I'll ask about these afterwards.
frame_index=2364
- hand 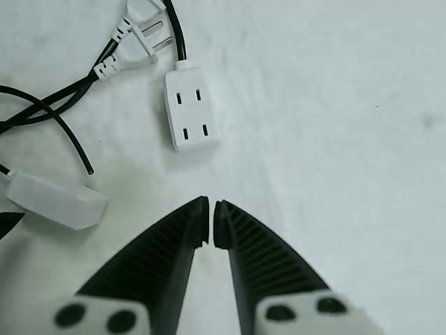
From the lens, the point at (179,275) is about 10.1 cm away.
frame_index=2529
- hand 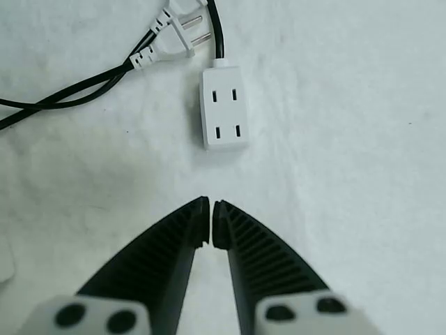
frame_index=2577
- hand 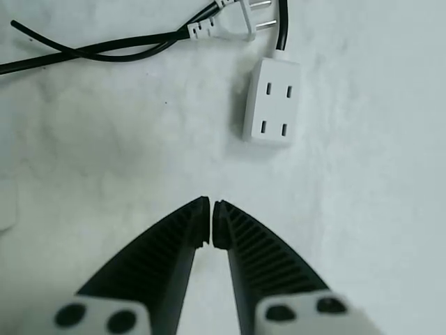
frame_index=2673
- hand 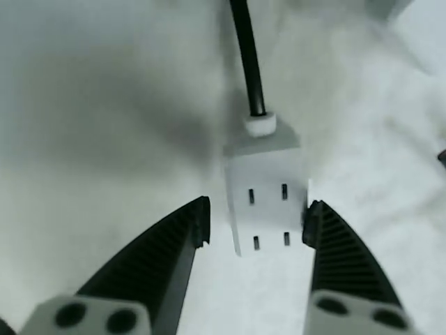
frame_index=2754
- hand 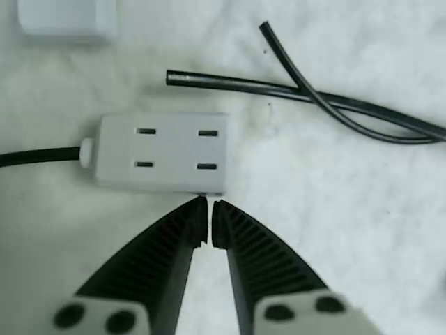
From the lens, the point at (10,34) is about 12.5 cm away.
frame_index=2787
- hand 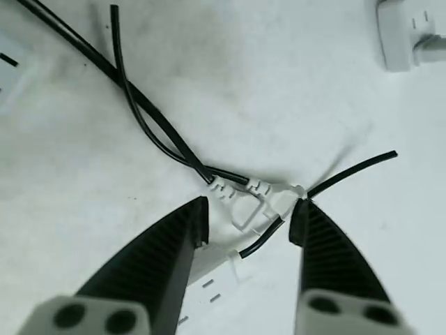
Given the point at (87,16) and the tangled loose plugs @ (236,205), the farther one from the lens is the tangled loose plugs @ (236,205).
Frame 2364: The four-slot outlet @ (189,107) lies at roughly 18.9 cm from the camera.
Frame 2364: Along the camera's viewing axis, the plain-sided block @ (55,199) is 18.7 cm out.
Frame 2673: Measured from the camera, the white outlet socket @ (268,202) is 12.0 cm away.
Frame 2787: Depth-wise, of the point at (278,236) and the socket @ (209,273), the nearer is the socket @ (209,273).
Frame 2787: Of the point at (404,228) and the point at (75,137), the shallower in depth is the point at (75,137).
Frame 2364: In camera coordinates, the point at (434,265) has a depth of 20.9 cm.
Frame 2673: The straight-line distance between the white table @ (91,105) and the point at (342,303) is 10.7 cm.
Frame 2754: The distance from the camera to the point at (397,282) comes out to 14.2 cm.
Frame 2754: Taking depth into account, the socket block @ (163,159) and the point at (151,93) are 2.8 cm apart.
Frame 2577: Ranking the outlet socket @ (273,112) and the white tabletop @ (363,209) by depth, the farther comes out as the white tabletop.
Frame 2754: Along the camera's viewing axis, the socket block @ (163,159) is 12.4 cm out.
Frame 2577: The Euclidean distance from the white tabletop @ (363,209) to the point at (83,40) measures 20.4 cm.
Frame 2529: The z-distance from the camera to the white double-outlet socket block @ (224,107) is 18.7 cm.
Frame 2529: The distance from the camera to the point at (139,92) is 20.7 cm.
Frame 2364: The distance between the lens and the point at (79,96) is 20.6 cm.
